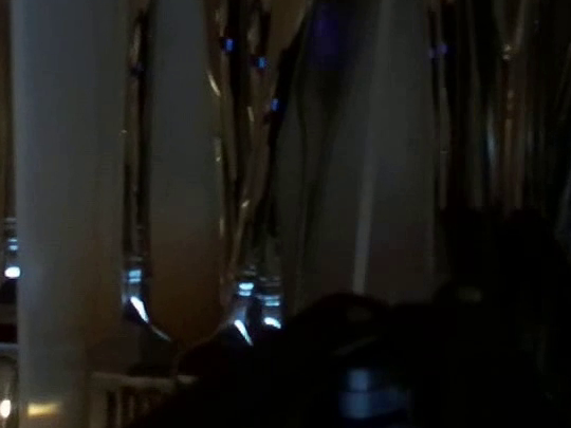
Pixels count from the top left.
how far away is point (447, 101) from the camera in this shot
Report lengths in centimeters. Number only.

17.2

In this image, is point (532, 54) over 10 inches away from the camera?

no

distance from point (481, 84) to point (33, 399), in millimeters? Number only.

128

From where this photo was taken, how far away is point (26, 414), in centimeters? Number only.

19.2

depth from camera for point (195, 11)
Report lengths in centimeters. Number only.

17.8

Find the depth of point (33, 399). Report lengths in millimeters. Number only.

191

